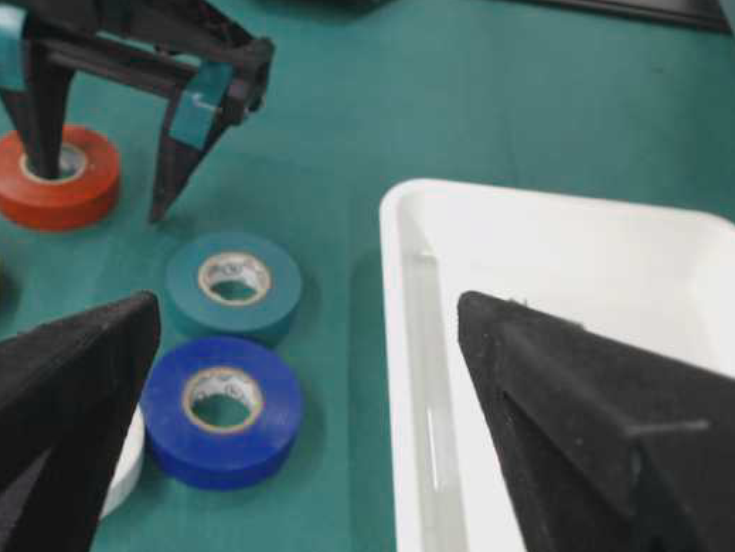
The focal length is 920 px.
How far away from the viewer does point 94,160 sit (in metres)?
0.505

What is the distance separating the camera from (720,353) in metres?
0.517

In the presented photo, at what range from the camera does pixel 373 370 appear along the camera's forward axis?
0.463m

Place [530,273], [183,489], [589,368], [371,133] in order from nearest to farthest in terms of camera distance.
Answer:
[589,368]
[183,489]
[530,273]
[371,133]

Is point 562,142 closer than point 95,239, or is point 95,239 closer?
point 95,239

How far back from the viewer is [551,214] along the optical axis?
1.695 feet

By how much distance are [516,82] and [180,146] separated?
0.326m

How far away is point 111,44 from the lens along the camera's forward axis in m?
0.441

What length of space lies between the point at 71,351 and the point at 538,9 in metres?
0.721

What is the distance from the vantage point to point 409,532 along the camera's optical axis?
359mm

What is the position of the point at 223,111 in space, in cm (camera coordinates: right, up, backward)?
(-6.8, 7.8, -42.9)

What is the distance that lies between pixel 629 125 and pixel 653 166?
0.047m

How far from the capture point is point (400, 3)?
28.96 inches

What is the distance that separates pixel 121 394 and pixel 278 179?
16.77 inches

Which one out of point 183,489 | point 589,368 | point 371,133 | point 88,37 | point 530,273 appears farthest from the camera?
point 371,133

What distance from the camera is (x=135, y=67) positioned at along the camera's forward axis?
0.433 meters

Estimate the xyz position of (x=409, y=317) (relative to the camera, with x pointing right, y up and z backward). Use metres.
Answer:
(0.020, -0.020, -0.444)

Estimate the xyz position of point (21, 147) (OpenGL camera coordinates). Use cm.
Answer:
(-19.0, 7.0, -49.7)

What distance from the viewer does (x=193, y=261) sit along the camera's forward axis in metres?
0.471

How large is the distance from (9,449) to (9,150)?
0.436 m

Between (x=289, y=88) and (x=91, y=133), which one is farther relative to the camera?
(x=289, y=88)

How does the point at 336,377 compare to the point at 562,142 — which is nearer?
the point at 336,377

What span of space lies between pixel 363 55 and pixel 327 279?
0.770ft
